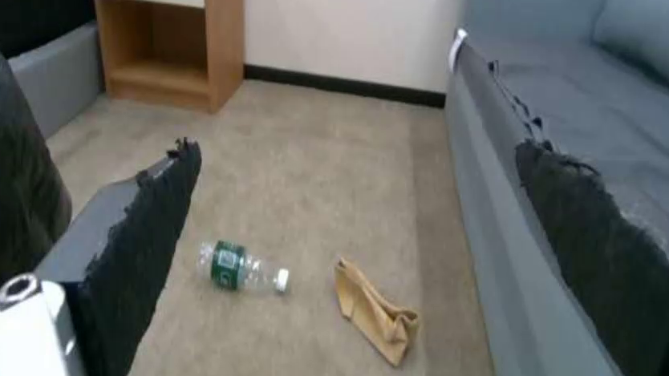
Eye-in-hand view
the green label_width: 55 mm.
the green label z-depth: 744 mm.
